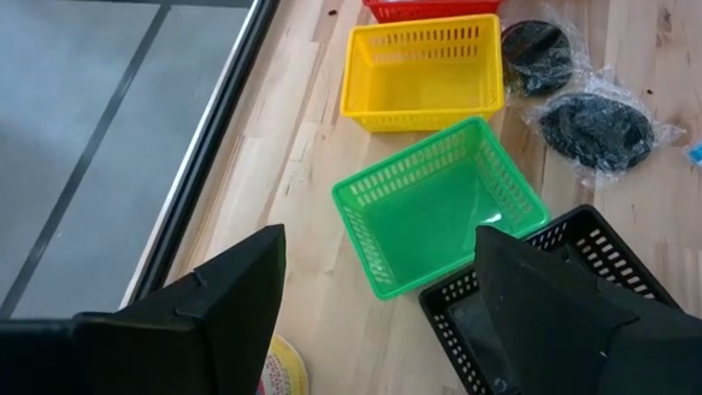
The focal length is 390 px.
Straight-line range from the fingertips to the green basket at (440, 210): 28.4 cm.
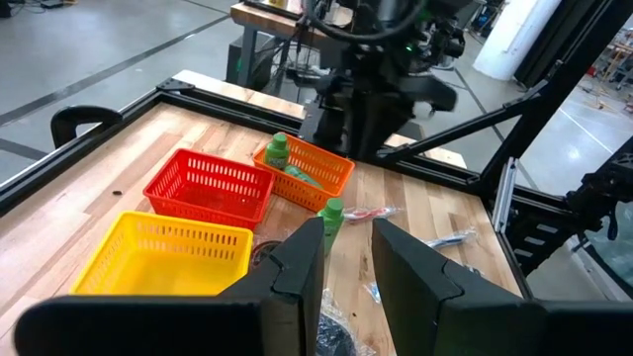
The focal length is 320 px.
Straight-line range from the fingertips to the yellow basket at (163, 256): 35.5 cm.
